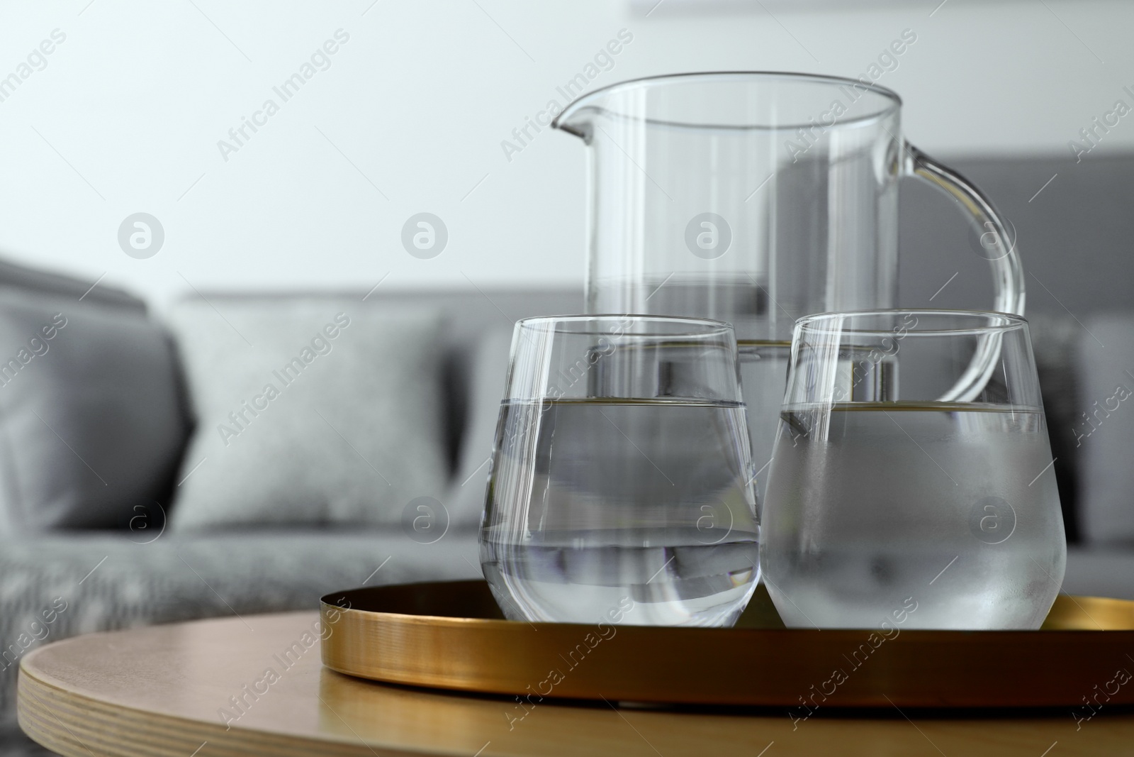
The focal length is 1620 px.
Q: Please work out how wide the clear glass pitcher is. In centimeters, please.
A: 17.9 cm
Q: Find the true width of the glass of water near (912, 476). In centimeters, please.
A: 9.6 cm
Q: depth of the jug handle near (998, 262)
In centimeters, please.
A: 63.2 cm
